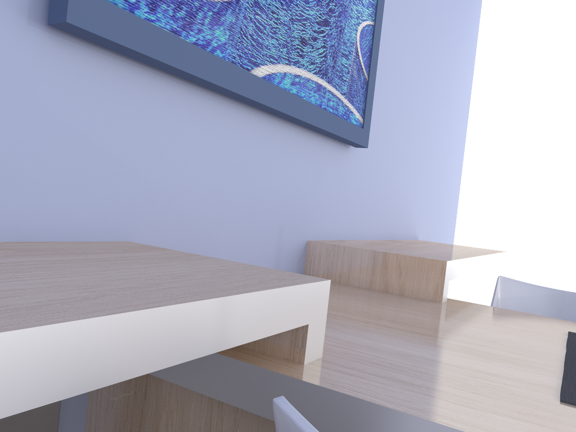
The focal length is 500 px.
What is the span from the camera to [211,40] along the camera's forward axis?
1063 millimetres

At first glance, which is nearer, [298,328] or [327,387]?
[327,387]

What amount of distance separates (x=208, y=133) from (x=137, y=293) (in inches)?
28.9

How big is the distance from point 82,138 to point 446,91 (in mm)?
2511

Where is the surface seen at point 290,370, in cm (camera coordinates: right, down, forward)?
(0, 22, 70)

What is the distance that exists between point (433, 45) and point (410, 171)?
70cm

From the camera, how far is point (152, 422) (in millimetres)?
882

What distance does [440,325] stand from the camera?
1.12m

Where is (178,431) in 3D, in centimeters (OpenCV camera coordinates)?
(-19, 37, 85)

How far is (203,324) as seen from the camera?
524 millimetres

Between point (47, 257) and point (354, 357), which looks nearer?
point (47, 257)

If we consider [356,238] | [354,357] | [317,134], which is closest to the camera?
[354,357]

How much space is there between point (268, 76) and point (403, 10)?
1.24 metres

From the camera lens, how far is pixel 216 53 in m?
1.08

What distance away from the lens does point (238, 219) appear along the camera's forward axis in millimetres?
1331

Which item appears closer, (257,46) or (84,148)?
(84,148)

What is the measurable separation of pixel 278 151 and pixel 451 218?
226cm

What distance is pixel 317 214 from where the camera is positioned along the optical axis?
171cm

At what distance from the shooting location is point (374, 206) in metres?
2.17

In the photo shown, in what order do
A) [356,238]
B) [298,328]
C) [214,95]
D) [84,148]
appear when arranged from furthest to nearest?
1. [356,238]
2. [214,95]
3. [84,148]
4. [298,328]

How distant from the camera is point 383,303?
4.35 feet

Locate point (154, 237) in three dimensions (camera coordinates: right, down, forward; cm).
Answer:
(-29, 5, 108)

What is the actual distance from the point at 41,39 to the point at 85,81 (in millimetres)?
101
